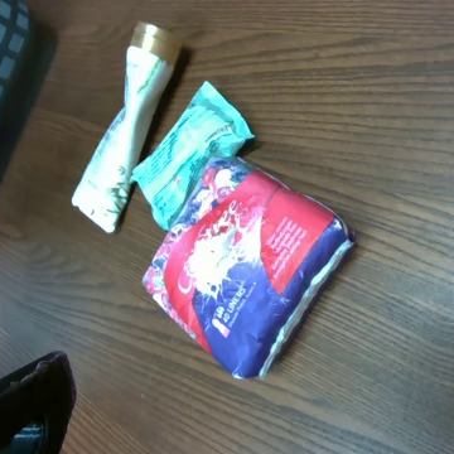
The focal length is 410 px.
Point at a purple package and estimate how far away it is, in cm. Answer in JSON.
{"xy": [256, 245], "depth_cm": 28.4}
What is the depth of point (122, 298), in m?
0.421
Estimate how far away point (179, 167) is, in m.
0.370
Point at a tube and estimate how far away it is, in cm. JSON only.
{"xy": [153, 52], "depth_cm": 40.0}
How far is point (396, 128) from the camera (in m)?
0.309
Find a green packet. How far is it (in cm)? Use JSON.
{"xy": [209, 133], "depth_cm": 35.6}
